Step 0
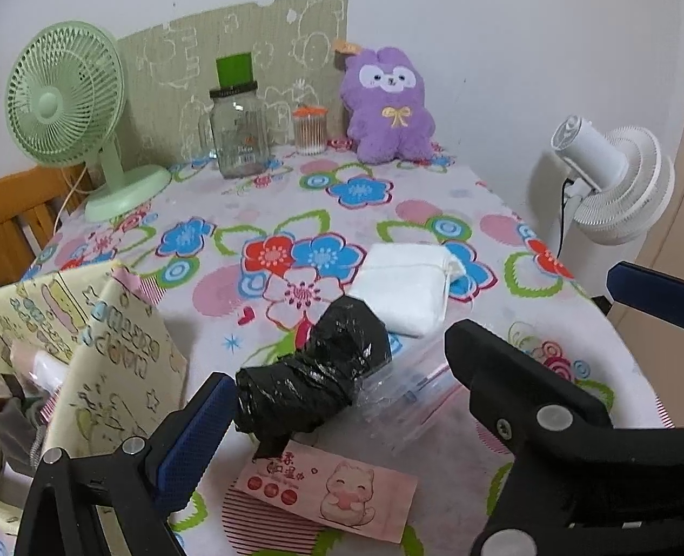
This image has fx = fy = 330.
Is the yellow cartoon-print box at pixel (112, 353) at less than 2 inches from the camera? nope
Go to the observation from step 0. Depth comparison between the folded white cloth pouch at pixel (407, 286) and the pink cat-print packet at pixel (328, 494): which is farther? the folded white cloth pouch
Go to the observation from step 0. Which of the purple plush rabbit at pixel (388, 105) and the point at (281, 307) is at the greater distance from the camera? the purple plush rabbit at pixel (388, 105)
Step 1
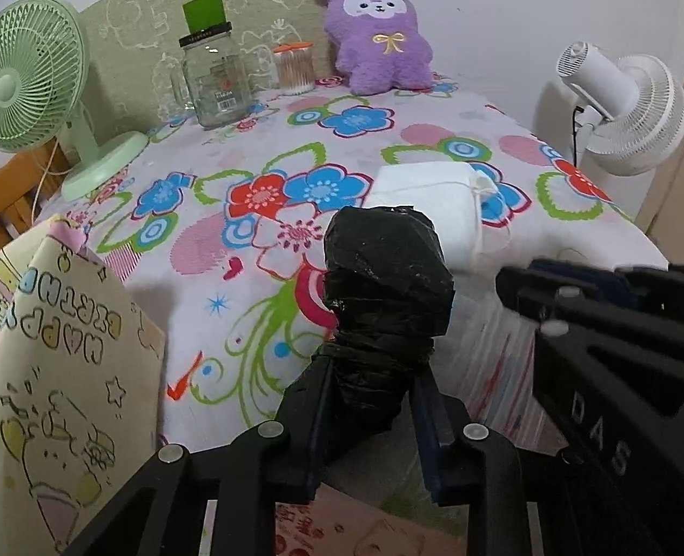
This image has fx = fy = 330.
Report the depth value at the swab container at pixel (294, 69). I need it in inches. 16 inches
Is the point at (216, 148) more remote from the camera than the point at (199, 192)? yep
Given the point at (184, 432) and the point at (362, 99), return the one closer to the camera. the point at (184, 432)
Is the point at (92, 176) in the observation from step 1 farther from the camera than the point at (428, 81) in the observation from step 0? nope
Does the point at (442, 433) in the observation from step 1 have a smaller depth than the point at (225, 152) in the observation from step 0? yep
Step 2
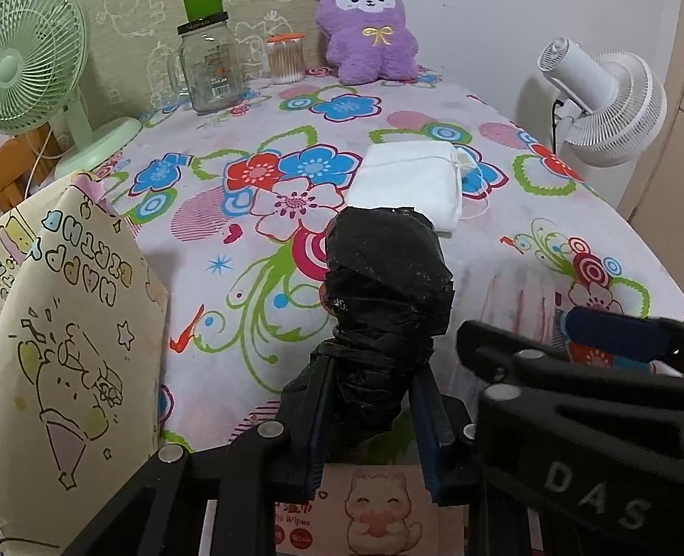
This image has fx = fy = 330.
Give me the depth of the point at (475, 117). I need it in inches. 13 inches
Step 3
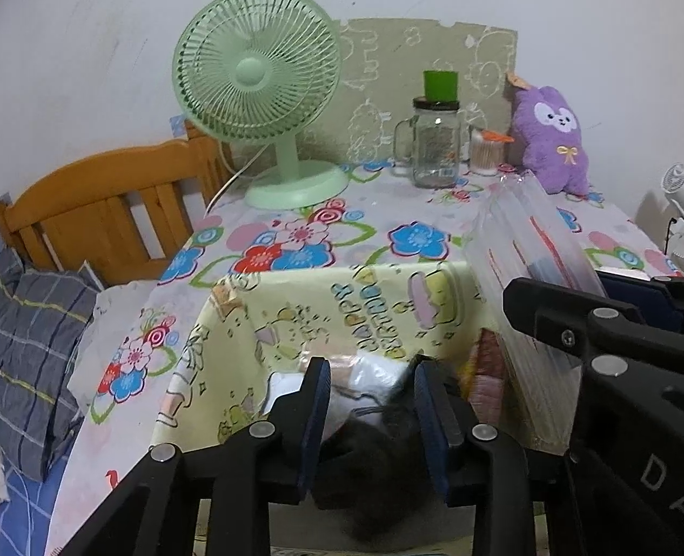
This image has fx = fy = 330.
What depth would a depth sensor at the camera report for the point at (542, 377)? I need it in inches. 4 inches
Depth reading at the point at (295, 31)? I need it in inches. 12 inches
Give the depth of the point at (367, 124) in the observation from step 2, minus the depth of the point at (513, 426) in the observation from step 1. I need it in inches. 8 inches
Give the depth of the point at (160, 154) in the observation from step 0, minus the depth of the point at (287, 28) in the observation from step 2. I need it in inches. 4 inches
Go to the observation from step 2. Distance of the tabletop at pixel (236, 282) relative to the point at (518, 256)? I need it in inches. 7 inches
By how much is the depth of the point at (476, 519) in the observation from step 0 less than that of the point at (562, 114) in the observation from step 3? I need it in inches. 12 inches
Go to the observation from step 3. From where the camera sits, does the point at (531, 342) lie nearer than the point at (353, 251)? yep
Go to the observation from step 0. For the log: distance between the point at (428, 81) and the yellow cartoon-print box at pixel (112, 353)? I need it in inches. 25 inches
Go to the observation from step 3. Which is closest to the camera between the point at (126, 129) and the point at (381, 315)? the point at (381, 315)
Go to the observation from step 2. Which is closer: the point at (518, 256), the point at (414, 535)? the point at (414, 535)
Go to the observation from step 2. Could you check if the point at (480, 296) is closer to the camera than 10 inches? yep
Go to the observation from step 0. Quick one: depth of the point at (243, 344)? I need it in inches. 9 inches
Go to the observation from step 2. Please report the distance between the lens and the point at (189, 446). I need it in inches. 5 inches
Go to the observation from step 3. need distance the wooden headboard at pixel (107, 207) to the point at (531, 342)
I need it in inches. 34 inches
